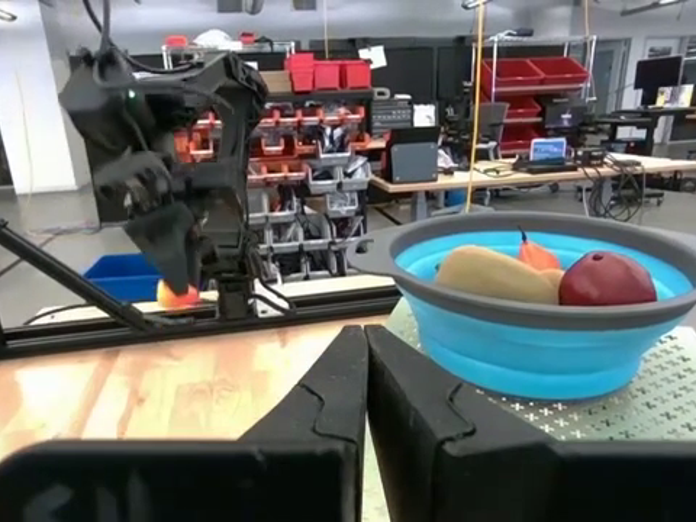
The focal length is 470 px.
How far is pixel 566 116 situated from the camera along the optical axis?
4.758 m

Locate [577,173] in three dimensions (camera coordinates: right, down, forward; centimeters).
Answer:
(118.9, -45.7, 252.5)

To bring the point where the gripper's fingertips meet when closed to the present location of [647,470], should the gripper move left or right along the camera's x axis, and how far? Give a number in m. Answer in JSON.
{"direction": "right", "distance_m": 0.019}

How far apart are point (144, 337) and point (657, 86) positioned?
5.580m

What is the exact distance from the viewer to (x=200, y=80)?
572 mm

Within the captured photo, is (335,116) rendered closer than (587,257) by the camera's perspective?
No

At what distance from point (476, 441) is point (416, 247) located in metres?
0.331

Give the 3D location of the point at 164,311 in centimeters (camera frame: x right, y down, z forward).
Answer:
(-30.0, 8.2, 74.4)

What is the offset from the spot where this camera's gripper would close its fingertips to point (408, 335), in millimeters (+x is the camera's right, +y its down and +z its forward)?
(44, 40, 266)

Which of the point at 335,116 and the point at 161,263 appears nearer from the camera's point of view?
the point at 161,263

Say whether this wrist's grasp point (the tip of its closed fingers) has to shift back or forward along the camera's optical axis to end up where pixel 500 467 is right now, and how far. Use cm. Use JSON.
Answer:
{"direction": "back", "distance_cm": 6.6}

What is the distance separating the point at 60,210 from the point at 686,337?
5218 millimetres

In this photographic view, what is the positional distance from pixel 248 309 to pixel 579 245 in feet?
1.627

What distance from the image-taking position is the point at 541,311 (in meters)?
0.234

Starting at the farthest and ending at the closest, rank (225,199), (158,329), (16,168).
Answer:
(16,168)
(158,329)
(225,199)

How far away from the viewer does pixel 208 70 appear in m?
0.583

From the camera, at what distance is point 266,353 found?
2.158 feet

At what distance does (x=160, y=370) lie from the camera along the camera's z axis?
0.616 m

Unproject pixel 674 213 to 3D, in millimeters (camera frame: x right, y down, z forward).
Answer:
(2958, -428, 4453)

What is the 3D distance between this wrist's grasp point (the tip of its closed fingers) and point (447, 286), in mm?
171

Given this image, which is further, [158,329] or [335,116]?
[335,116]

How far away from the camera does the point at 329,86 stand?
7.285 feet

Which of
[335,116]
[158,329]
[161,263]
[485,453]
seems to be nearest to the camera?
[485,453]

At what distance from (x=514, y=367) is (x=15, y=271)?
12.954 ft

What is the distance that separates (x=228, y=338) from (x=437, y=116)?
444.2 centimetres

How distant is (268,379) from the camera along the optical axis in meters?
0.593

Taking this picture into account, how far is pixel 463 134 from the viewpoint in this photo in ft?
11.614
